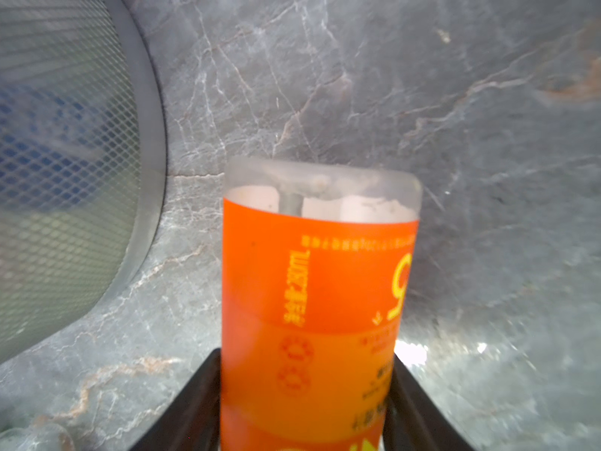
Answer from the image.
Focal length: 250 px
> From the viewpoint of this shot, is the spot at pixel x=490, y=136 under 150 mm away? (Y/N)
Y
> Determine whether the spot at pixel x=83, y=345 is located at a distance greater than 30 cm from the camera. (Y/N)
N
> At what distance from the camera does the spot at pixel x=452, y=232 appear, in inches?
Approx. 4 in
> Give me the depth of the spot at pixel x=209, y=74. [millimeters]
Approx. 121 mm
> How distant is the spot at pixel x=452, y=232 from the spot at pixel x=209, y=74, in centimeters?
Approx. 13 cm
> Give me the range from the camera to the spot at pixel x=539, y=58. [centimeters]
Approx. 9 cm
